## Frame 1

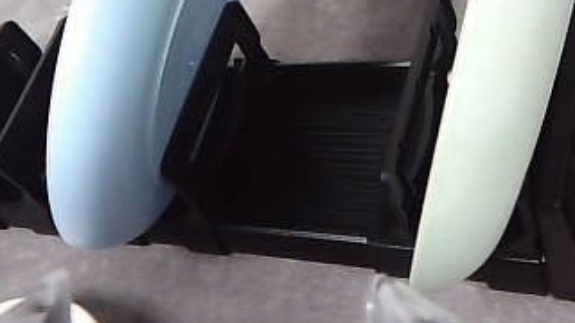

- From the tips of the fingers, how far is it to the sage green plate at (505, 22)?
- I estimate 4.9 inches.
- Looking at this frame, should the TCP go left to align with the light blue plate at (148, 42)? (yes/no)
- Yes
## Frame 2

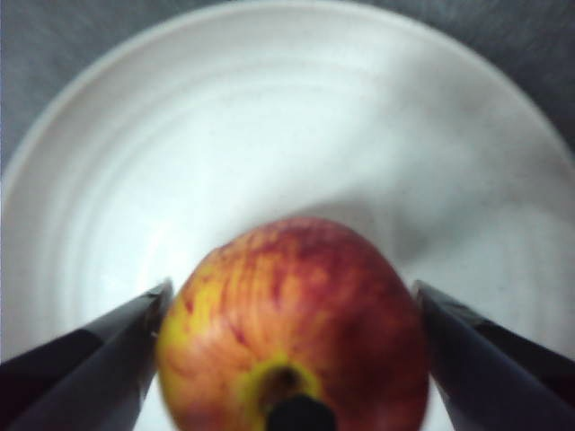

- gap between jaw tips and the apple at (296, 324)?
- Around 2.1 inches to the apple at (296, 324).
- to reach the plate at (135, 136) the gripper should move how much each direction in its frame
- Go 2.1 inches left, 1.9 inches up and 0.8 inches forward.
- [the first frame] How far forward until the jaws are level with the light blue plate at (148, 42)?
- 7.5 inches in the pointing direction.
